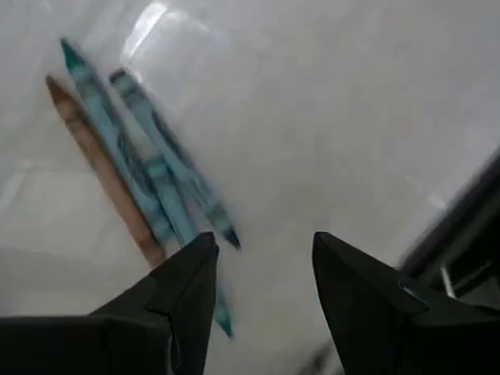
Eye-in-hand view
**Question:** how much left or right till im lined up with the teal-grey crayon @ x=124, y=83
(in inches)
**Answer:** 2.0 inches to the left.

**Question:** Measure how far the teal-grey crayon @ x=124, y=83 sits above or below the gripper's centerline in the wrist view. (in inches)
**Answer:** 2.0 inches up.

**Question:** Looking at this photo, what's the depth of the teal-grey crayon @ x=124, y=83 in inches?
**Answer:** 5.1 inches.

